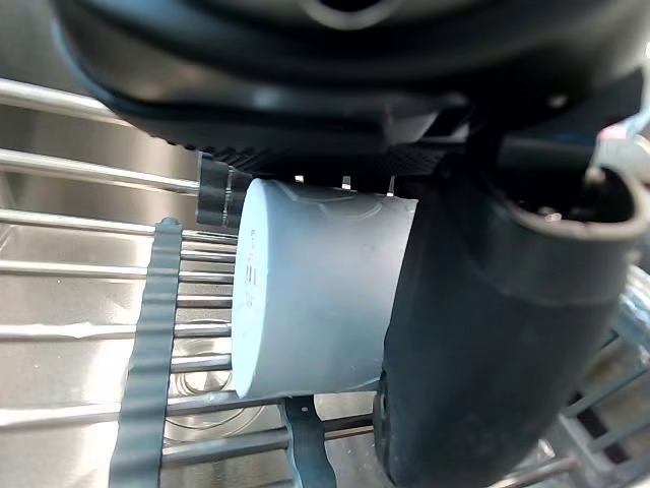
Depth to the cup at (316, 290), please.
0.078 m

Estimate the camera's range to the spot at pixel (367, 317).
0.081 m

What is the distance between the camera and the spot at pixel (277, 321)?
0.076 m

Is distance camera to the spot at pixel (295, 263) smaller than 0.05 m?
nope

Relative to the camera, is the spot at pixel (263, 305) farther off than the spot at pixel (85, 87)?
yep

